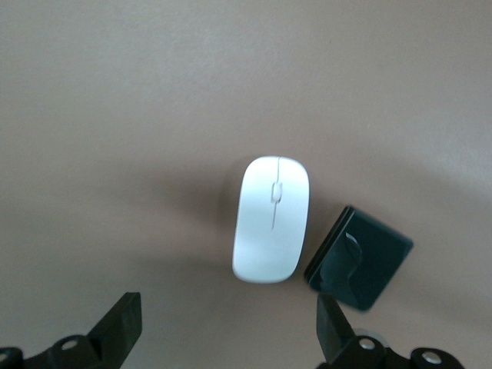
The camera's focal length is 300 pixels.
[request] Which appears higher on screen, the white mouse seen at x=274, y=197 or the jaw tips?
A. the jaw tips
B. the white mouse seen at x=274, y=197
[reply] B
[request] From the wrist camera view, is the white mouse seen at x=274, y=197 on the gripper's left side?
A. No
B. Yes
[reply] A
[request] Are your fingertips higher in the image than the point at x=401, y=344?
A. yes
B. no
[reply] A
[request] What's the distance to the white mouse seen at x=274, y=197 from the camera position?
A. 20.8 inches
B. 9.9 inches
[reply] B
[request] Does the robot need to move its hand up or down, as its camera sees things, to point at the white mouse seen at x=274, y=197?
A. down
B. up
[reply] B
